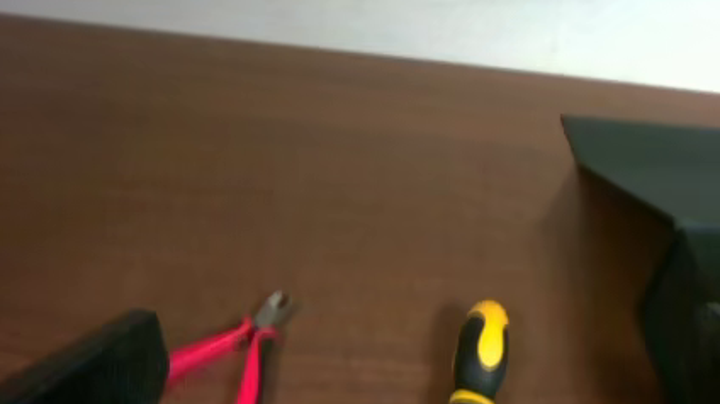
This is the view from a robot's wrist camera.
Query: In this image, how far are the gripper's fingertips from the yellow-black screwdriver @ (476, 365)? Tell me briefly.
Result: Distance from the fingertips to the yellow-black screwdriver @ (476, 365): 0.221 m.
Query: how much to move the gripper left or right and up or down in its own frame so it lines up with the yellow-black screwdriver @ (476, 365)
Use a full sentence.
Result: You'd move 0.026 m to the right and 0.167 m down.
